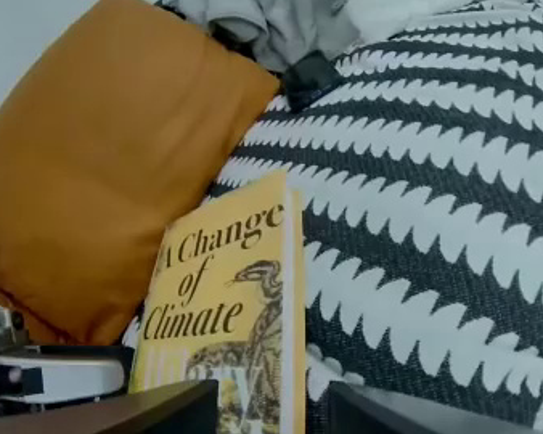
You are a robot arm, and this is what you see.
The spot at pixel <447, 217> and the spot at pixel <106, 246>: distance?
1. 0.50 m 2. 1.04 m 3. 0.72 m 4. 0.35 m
4. 0.35 m
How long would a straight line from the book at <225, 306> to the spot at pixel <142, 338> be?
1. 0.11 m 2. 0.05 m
1. 0.11 m
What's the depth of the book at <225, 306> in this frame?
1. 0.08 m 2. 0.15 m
2. 0.15 m
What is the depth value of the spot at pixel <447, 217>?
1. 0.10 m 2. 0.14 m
2. 0.14 m
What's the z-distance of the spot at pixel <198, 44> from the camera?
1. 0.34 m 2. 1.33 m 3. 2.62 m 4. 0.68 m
1. 0.34 m
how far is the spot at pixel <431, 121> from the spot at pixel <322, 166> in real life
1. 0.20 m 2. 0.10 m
2. 0.10 m
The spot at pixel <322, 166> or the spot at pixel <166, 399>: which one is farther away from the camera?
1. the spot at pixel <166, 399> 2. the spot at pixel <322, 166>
2. the spot at pixel <322, 166>
